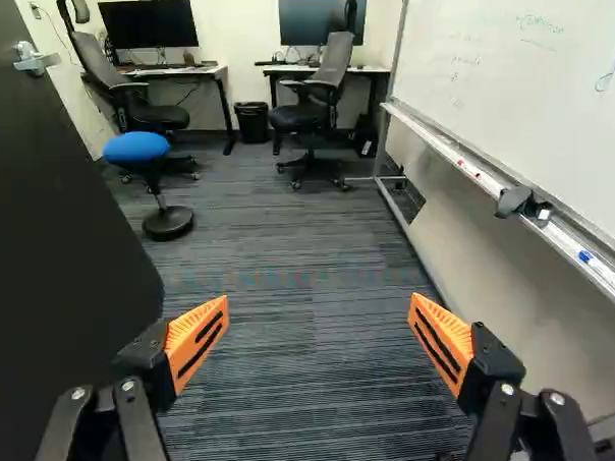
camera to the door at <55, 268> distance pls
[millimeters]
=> 541 mm
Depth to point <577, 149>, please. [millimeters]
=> 541 mm
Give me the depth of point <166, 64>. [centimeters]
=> 259.1 cm
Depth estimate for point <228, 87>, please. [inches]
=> 111.4 in
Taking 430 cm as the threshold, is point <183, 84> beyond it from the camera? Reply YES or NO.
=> NO
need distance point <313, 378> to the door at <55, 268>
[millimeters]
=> 856 mm
